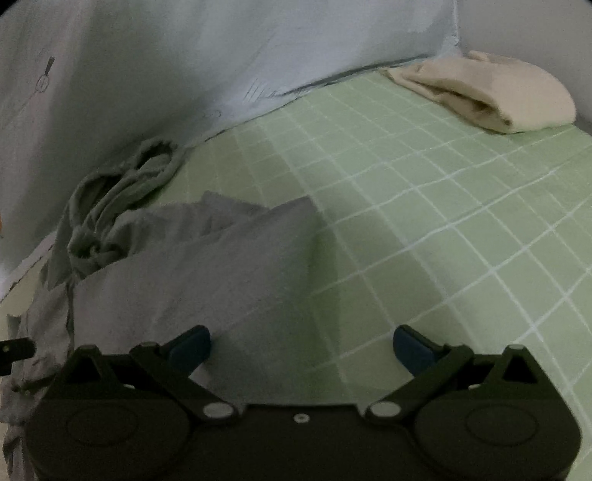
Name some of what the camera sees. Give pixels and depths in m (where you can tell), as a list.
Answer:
- hoodie (191, 268)
- folded cream garment (486, 92): 0.221 m
- sheet (451, 222): 0.184 m

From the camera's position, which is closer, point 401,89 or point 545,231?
point 545,231

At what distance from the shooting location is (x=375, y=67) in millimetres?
409

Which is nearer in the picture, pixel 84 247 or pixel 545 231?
pixel 545 231

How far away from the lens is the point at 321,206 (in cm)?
22.7

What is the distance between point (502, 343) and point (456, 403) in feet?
0.349

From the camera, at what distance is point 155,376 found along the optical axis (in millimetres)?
65

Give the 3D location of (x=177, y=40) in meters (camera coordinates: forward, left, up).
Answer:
(0.292, 0.160, 0.274)

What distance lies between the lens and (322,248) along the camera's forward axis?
0.650ft

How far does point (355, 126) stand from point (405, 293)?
0.216m

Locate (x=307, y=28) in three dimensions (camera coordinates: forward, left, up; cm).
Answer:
(34.3, -1.5, 31.9)

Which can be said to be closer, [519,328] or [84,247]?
[519,328]

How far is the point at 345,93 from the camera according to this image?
376mm

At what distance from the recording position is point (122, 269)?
0.208 metres

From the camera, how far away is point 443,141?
0.819ft

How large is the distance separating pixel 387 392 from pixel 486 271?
0.099m

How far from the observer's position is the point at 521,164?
204 mm

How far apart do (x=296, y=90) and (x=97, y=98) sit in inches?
11.74
